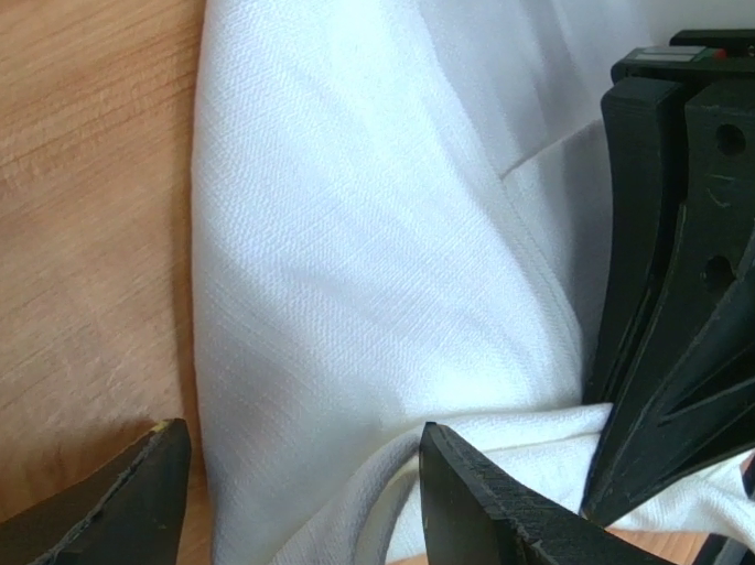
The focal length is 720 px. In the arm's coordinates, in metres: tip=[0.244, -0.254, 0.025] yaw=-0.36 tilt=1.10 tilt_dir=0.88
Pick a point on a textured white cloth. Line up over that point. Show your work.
Textured white cloth: at (400, 159)
Spot straight below the gripper: (297, 446)
Error right in the picture ≈ 0.035 m
Error up in the picture ≈ 0.073 m
Picture right, in the arm's axes = (cos(yaw), sin(yaw)) = (cos(-0.36), sin(-0.36)) = (0.936, -0.352)
Picture up, in the arm's axes = (-sin(yaw), cos(yaw)) = (0.352, 0.936)
Move = error right × picture right + error up × picture up = 0.035 × (0.936, -0.352) + 0.073 × (0.352, 0.936) = (0.058, 0.056) m
New position = tip + move = (0.244, -0.254) + (0.058, 0.056) = (0.302, -0.198) m
Distance to move = √(0.058² + 0.056²) = 0.081 m
Lined up already (within 0.02 m)? 0.081 ≥ 0.02, so no
